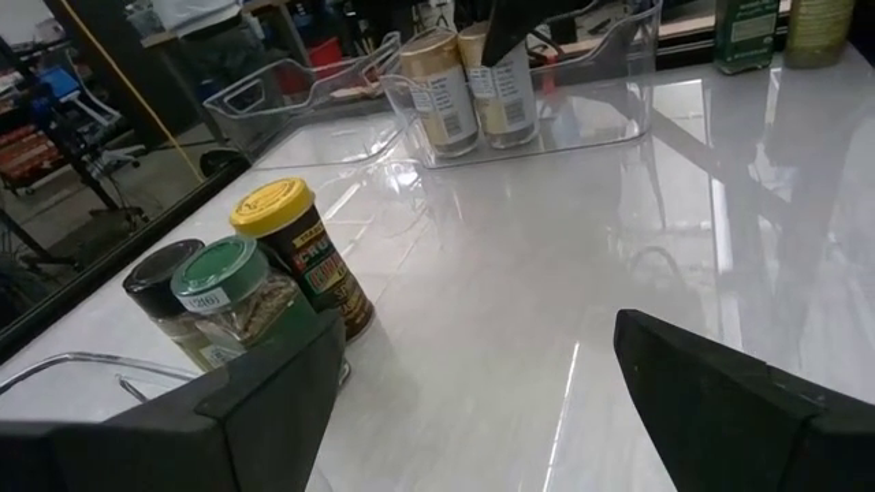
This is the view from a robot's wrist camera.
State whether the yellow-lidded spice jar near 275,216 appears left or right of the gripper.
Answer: left
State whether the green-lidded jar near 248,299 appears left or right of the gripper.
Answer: left
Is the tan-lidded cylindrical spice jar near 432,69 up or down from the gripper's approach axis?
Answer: up
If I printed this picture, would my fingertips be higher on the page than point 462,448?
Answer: yes
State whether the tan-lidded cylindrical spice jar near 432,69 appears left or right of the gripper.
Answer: left
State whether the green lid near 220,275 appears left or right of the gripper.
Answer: left
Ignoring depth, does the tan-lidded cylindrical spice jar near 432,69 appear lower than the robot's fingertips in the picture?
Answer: no
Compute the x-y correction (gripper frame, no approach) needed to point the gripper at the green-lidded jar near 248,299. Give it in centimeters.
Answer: left: 10.4, down: 4.0
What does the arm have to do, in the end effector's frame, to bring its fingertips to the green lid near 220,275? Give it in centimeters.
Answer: left: 11.2, down: 2.4, forward: 9.0
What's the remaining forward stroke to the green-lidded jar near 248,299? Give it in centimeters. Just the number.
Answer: 9.6
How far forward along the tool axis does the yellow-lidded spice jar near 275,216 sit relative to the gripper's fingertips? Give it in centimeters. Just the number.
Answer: 14.0
